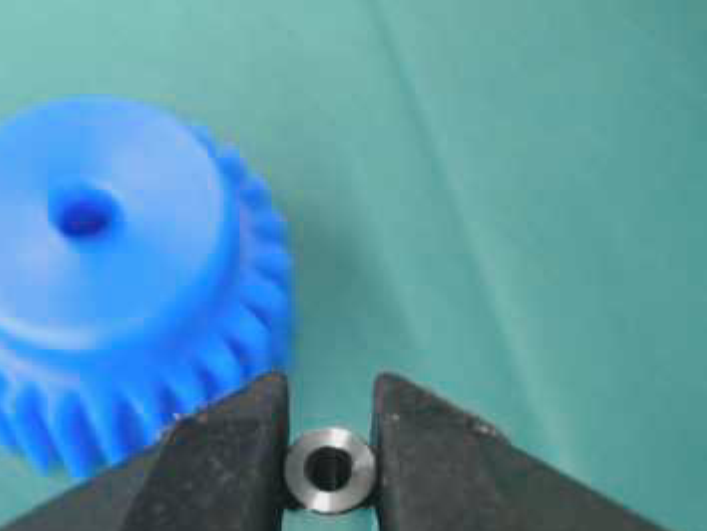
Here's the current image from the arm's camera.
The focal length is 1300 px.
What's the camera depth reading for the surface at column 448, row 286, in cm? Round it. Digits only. 30
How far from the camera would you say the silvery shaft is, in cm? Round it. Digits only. 14
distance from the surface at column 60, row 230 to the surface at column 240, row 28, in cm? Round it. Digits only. 11
